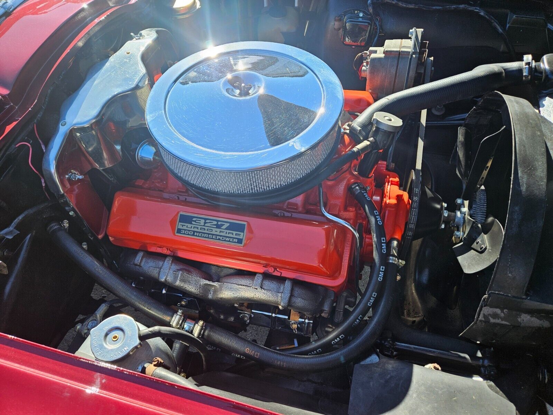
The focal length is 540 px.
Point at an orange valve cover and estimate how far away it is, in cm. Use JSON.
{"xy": [232, 237], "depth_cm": 103.1}
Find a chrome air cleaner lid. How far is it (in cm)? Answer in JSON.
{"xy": [245, 117], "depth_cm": 96.1}
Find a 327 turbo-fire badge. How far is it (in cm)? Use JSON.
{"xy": [211, 228], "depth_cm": 104.4}
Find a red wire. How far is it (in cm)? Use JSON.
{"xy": [33, 167], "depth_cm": 101.3}
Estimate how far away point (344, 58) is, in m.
1.434
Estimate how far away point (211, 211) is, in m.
1.054
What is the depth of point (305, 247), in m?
1.006
